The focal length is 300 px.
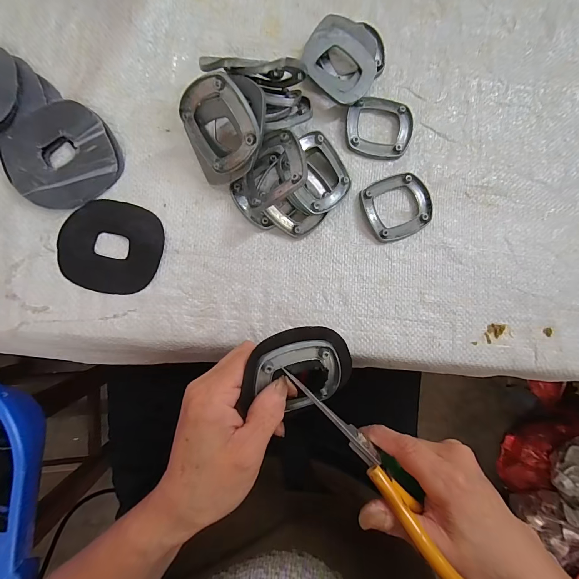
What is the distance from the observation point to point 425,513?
201 mm

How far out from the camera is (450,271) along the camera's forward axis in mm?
279

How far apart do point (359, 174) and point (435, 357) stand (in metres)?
0.180

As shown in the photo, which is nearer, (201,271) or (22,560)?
(201,271)

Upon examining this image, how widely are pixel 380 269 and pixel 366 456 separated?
0.151 m

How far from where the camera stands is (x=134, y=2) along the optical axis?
0.269m

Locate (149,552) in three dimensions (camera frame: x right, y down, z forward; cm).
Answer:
(-8.2, 15.4, 17.7)

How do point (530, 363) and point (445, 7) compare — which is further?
point (445, 7)

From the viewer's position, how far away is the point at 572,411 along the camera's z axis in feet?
3.033

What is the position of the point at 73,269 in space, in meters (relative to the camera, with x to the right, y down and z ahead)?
(-0.178, -0.016, 0.252)

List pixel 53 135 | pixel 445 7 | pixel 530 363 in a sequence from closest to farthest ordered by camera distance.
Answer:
pixel 53 135, pixel 530 363, pixel 445 7

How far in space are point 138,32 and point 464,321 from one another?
1.257ft

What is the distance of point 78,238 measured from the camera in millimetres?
253

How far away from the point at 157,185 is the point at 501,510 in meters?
0.354

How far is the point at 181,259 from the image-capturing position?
10.26 inches

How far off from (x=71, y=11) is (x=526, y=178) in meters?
0.443

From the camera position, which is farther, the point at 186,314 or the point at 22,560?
the point at 22,560

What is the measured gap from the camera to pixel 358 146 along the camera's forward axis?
0.916ft

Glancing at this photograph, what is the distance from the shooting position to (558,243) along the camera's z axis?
288 millimetres

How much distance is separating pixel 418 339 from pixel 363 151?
0.177 meters

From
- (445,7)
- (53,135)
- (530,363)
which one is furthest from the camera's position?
(445,7)

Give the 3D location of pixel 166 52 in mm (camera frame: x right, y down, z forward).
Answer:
(-109, -210, 273)

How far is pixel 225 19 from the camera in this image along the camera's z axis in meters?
0.284
